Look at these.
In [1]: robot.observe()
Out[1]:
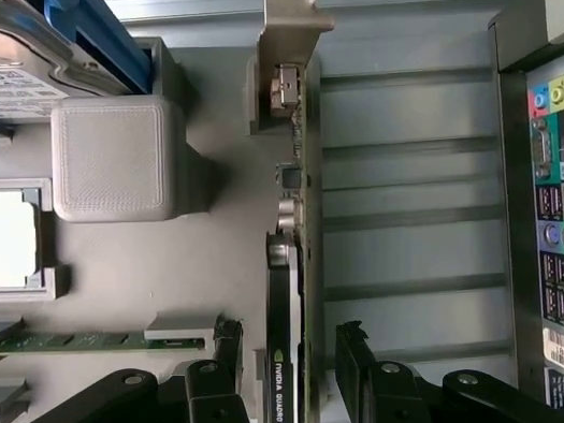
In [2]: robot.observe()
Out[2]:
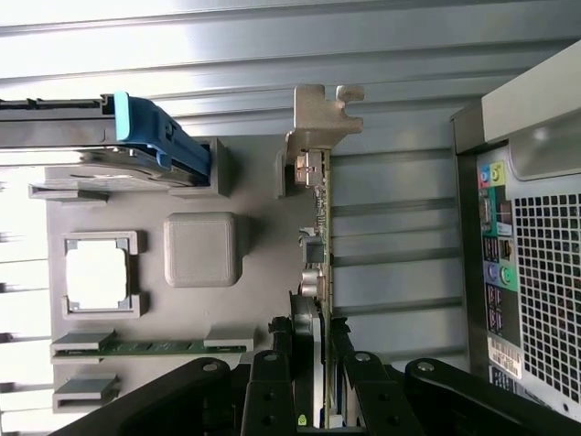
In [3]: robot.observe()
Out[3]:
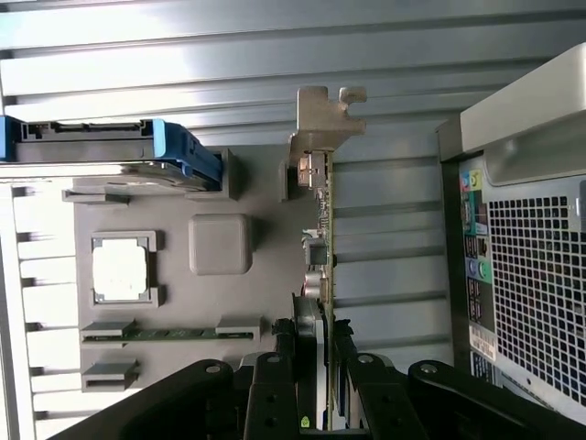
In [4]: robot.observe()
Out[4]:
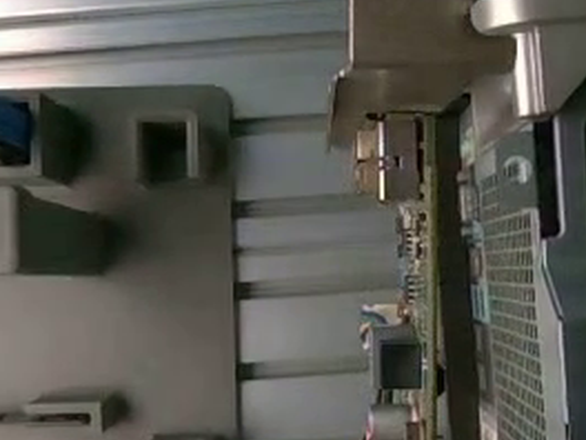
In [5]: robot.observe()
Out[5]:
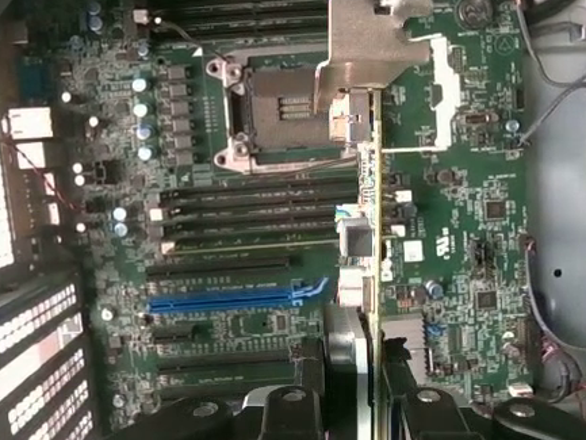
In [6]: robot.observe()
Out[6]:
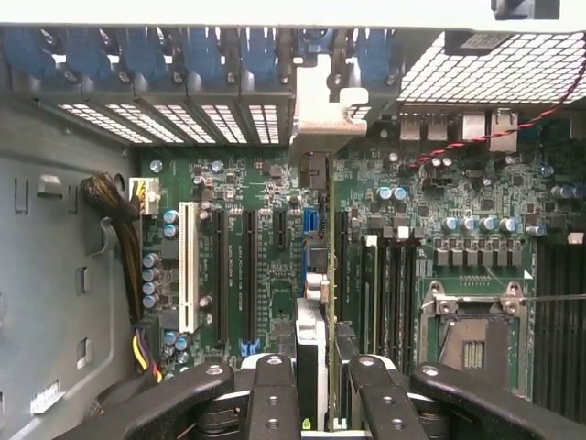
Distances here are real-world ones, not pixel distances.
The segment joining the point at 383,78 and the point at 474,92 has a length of 8.6 centimeters.
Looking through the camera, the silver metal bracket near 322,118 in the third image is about 12.5 centimeters away.
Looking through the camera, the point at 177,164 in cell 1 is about 9.8 centimeters away.
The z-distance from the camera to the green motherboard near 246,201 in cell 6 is 24.8 centimeters.
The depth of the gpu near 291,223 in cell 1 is 16.6 centimeters.
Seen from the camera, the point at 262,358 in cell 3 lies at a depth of 11.0 centimeters.
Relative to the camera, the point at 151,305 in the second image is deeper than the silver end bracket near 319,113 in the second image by 15.3 centimeters.
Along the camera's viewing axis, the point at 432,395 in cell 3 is 9.6 centimeters out.
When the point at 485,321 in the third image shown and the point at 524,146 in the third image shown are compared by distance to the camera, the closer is the point at 524,146 in the third image shown.
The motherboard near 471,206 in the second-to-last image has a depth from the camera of 33.2 centimeters.
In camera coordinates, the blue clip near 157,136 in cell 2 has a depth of 13.5 centimeters.
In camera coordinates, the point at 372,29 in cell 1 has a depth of 24.0 centimeters.
